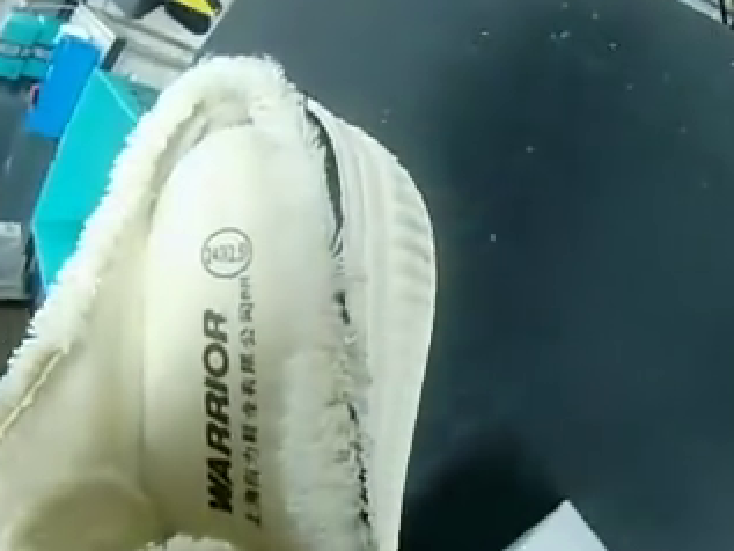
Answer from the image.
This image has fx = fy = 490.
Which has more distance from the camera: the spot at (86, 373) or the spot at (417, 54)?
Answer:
The spot at (417, 54)
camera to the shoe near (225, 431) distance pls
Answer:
3.9 in
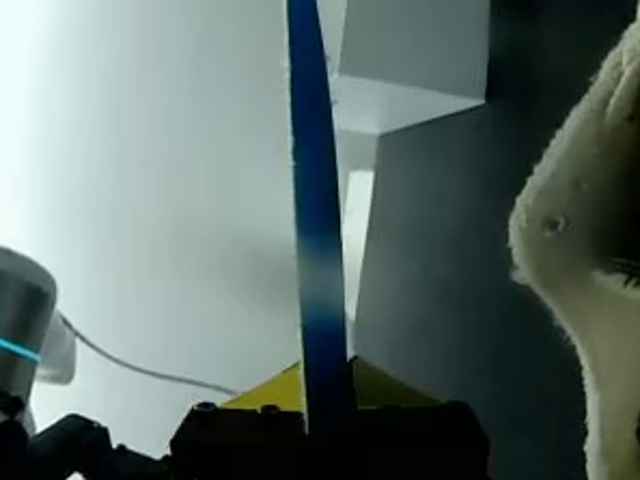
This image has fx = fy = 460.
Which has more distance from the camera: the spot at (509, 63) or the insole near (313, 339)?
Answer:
The spot at (509, 63)
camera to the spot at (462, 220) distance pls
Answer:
16.6 in
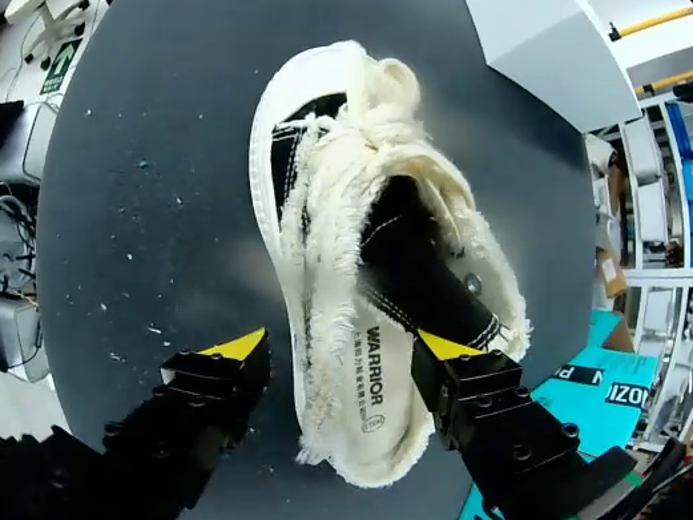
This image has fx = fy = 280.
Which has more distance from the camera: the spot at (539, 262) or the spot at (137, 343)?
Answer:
The spot at (539, 262)
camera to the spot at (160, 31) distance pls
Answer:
4.5 in
